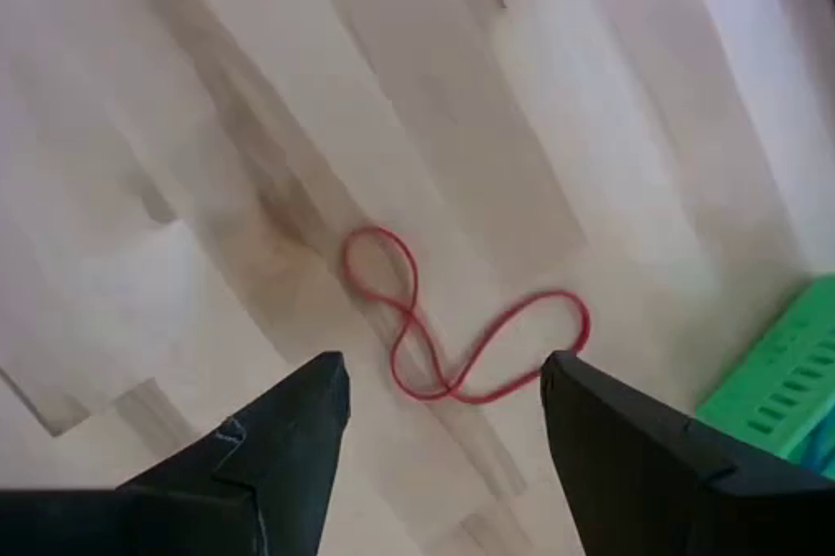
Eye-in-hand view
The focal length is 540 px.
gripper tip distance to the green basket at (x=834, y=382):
17.2 cm
